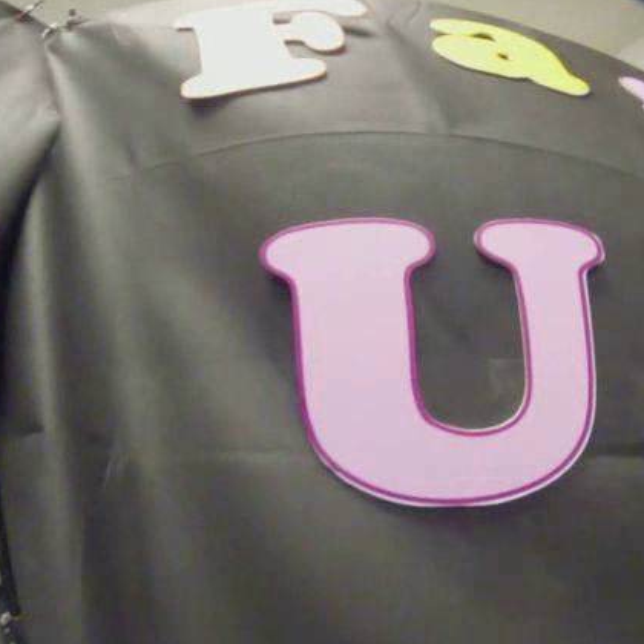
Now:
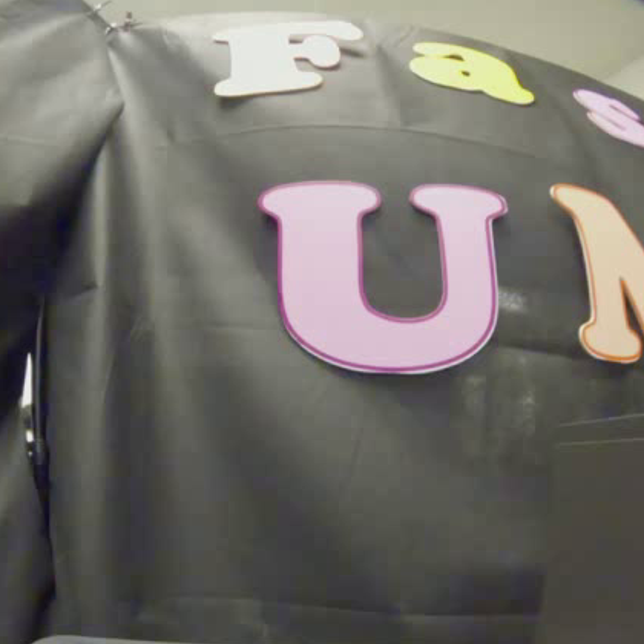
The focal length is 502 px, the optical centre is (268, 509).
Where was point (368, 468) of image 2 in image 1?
[430, 628]
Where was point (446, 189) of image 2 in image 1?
[524, 226]
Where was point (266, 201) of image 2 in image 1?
[271, 254]
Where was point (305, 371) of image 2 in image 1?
[347, 515]
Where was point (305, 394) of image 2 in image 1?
[349, 542]
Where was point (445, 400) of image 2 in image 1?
[518, 532]
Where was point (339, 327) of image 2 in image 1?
[389, 447]
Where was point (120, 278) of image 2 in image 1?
[78, 396]
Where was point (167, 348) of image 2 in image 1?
[160, 486]
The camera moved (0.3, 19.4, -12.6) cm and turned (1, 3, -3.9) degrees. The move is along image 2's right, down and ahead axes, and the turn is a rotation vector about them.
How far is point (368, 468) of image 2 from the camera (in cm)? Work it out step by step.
In image 1: (430, 628)
Lens distortion: too large to triangulate
Depth ≈ 56.1 cm
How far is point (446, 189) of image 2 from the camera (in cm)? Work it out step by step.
In image 1: (524, 226)
Lens distortion: too large to triangulate
Depth ≈ 48.1 cm
